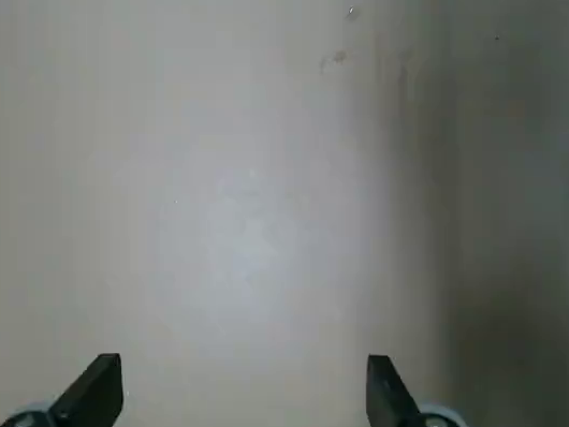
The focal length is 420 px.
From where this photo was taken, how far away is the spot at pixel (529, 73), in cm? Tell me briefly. I'd estimate 51.7cm.
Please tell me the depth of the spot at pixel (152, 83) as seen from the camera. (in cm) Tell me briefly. Depth: 55.0cm.
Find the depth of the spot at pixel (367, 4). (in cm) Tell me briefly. Around 51.5cm.
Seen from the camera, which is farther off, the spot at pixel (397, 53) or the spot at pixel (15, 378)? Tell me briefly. I'd go with the spot at pixel (15, 378).
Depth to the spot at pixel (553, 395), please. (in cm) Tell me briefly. 58.8cm or so.
